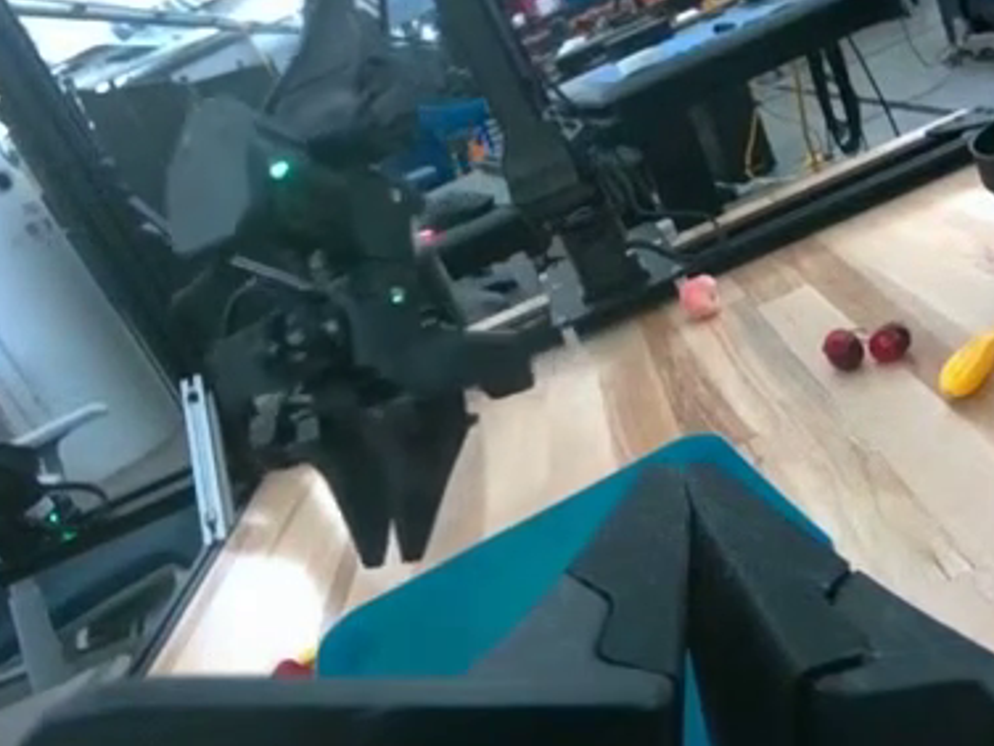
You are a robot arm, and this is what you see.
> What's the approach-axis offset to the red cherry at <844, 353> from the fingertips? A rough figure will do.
The red cherry at <844, 353> is 375 millimeters ahead.
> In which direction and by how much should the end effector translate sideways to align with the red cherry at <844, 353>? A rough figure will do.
Something like 134 millimeters right.
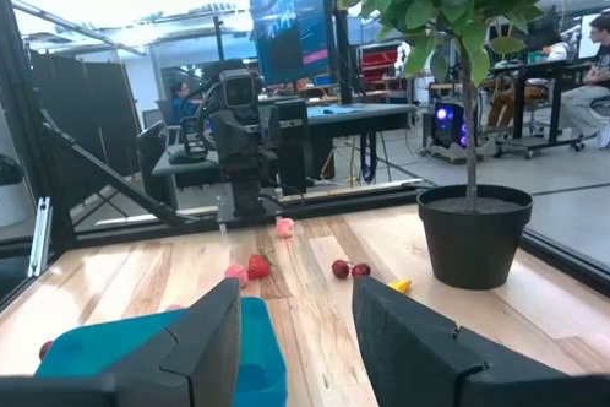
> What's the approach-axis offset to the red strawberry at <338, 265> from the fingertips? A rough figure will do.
The red strawberry at <338, 265> is 374 millimeters ahead.
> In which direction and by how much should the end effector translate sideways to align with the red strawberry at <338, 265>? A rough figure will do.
Something like 92 millimeters right.
